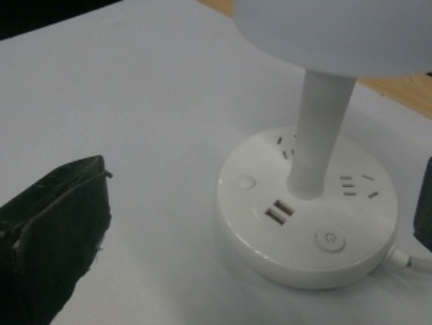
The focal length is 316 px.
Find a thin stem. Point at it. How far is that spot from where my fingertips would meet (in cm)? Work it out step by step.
Where the fingertips would meet: at (253, 169), depth: about 11.2 cm
Thin stem: at (319, 133), depth: about 15.9 cm
Ahead = object depth - fingertip depth = 15.9 - 11.2 = 4.7 cm
Right of the fingertips: about 3.7 cm
Down from the fingertips: about -1.6 cm
Straight-line distance = sqrt(ahead^2 + right^2 + down^2) = sqrt(4.7^2 + 3.7^2 + (-1.6)^2) = 6.2 cm
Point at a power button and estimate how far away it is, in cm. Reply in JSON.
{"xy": [331, 239], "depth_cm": 17.8}
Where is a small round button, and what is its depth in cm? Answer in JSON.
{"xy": [247, 181], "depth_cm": 21.0}
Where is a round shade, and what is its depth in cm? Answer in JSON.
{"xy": [367, 16], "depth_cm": 8.5}
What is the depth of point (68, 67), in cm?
36.7
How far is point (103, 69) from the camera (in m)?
0.363
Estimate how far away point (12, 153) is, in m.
0.276
